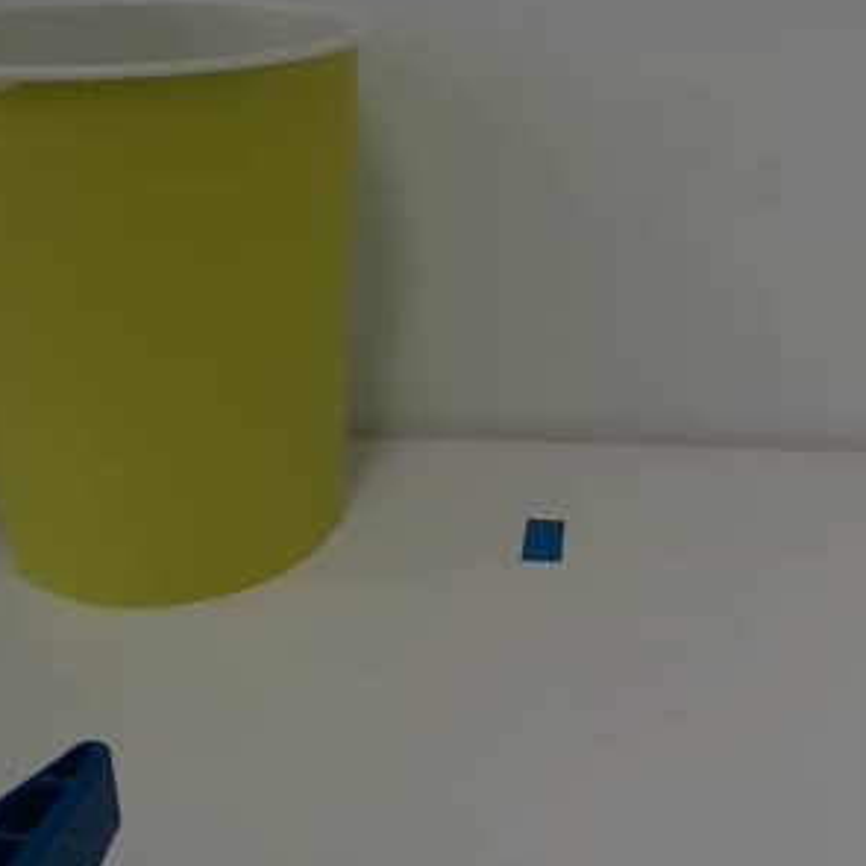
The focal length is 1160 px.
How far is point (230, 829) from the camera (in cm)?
38.4
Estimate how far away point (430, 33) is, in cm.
53.9
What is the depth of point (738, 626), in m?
0.47
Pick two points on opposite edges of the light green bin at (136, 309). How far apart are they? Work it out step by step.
Real size ≈ 27.7 cm
Edge pixels: (101, 4), (101, 606)
Size in pixels = 606 - 4 = 602 px
